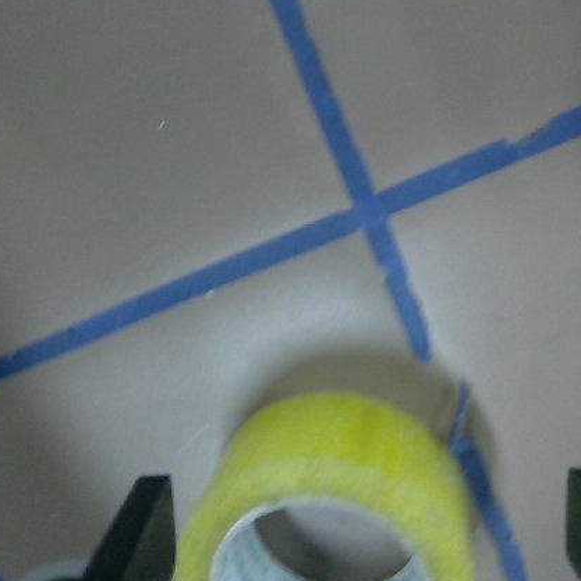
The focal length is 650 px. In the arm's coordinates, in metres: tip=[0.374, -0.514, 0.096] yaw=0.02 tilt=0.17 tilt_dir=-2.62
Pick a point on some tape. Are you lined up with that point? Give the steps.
Tape: pixel (335, 489)
Spot straight below the gripper: (385, 357)
Gap right in the picture ≈ -0.014 m
Gap up in the picture ≈ -0.027 m
Picture right, in the arm's axes = (cos(yaw), sin(yaw)) = (cos(0.02), sin(0.02)) = (1.000, 0.020)
Picture up, in the arm's axes = (-sin(yaw), cos(yaw)) = (-0.020, 1.000)
Move = gap right × picture right + gap up × picture up = -0.014 × (1.000, 0.020) + (-0.027) × (-0.020, 1.000) = (-0.013, -0.027) m
Goal = tip + move = (0.374, -0.514) + (-0.013, -0.027) = (0.361, -0.541) m
Distance to move = √((-0.013)² + (-0.027)²) = 0.030 m
Lined up (within 0.02 m)? 0.030 ≥ 0.02, so no
